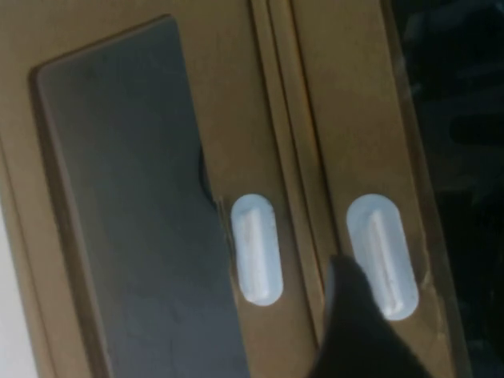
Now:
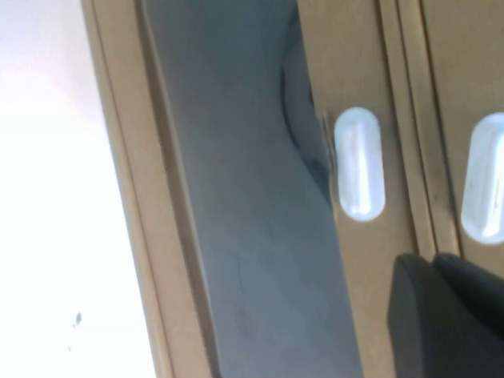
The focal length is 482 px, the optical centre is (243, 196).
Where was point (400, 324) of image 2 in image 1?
on the gripper
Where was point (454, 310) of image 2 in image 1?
on the gripper
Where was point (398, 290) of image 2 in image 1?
on the gripper
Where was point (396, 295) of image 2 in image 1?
on the gripper
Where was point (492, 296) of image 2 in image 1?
on the gripper
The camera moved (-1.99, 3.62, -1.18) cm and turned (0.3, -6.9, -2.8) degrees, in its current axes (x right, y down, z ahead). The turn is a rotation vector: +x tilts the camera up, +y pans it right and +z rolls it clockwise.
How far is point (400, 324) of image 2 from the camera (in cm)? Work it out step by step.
Match in image 1: it moves with the camera, so can't triangulate
Depth by eye ≈ 10.8 cm
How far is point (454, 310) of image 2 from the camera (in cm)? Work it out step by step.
Match in image 1: it moves with the camera, so can't triangulate
Depth by eye ≈ 7.9 cm
